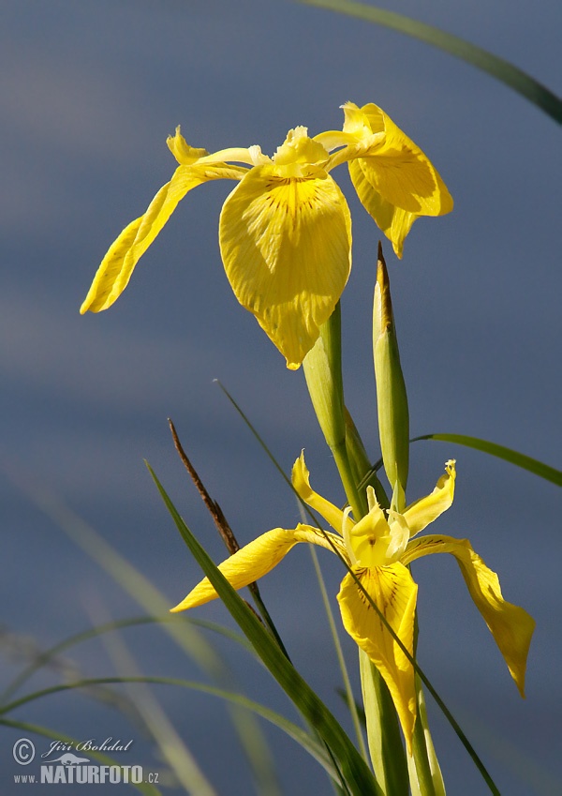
What distance separates the green pointed bud at pixel column 390, row 383 from the camera?
The picture puts the green pointed bud at pixel column 390, row 383 at a depth of 11.8 in.

What distance separates the green leaf at pixel column 282, row 667 from the camera?
The picture puts the green leaf at pixel column 282, row 667 at a depth of 10.5 in.

What distance separates the spot at column 115, row 266 from the camera?
The picture puts the spot at column 115, row 266 at a depth of 11.5 in.

What distance separates the spot at column 317, row 301 from the camera?
The picture puts the spot at column 317, row 301 at a depth of 10.5 in.

